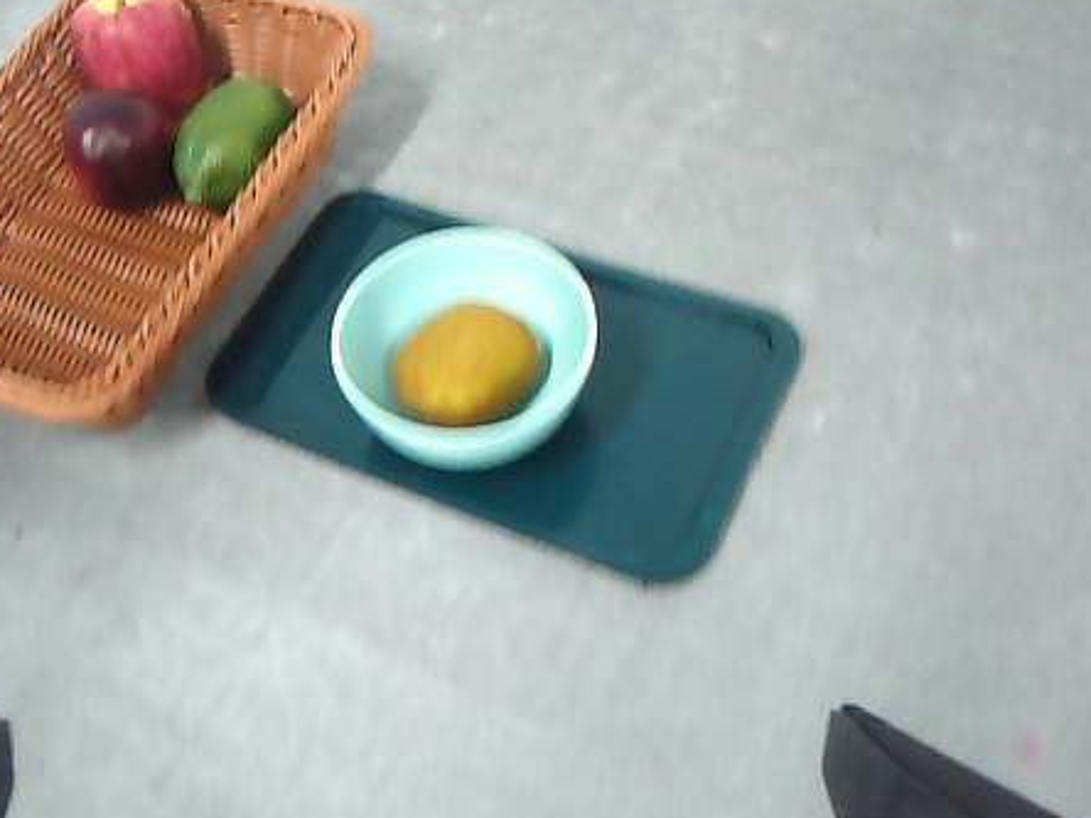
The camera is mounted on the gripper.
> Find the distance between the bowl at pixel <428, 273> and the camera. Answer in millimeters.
531 mm
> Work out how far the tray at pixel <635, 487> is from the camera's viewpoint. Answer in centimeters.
51.2 cm
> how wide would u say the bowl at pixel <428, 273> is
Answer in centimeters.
11.8 cm
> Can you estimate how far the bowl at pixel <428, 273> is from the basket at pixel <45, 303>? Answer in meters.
0.217 m
